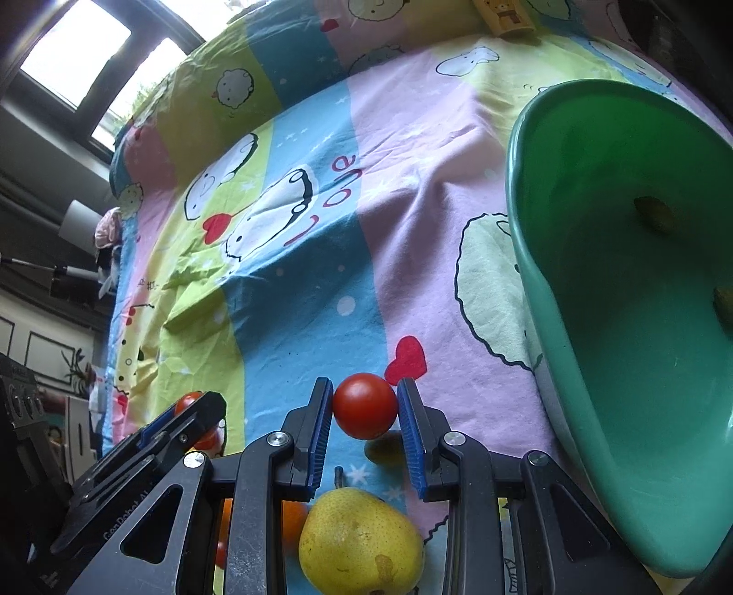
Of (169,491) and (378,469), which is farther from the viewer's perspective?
(378,469)

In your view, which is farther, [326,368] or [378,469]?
[326,368]

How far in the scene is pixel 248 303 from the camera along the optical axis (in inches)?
7.45

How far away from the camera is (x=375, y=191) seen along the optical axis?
6.57 inches

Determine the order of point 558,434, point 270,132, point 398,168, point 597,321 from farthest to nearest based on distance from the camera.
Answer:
point 270,132
point 398,168
point 597,321
point 558,434

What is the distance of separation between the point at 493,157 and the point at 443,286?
3.91 inches

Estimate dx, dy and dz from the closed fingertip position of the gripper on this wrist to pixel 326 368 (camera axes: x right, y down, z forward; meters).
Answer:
(-0.024, -0.004, 0.037)

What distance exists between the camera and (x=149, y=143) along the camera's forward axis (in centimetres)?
35.6

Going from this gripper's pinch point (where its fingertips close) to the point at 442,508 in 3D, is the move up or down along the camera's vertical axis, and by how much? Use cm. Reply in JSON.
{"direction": "down", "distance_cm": 5.6}

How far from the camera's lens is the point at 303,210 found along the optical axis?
0.210m

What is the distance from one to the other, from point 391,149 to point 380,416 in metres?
0.191

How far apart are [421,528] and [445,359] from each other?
0.087m

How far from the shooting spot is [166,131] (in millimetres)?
347

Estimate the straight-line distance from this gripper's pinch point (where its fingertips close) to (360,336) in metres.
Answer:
0.039

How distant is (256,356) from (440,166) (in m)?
0.174

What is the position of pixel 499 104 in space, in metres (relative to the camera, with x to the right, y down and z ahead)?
(0.109, -0.169, 0.162)

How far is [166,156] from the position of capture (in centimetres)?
38.0

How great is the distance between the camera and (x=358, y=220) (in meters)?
0.158

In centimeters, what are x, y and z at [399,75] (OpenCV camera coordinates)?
(3.9, -26.1, 22.6)

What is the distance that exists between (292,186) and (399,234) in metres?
0.130

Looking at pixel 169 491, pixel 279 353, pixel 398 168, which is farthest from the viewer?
pixel 279 353

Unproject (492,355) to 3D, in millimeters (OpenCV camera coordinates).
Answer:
(51, 17, 103)

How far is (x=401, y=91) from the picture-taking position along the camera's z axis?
0.718ft

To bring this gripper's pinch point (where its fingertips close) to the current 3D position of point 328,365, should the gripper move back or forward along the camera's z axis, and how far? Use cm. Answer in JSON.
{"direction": "forward", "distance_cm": 3.7}

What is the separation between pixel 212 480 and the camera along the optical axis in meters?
0.061

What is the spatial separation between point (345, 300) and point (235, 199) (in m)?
0.214

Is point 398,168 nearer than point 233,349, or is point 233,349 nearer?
point 398,168
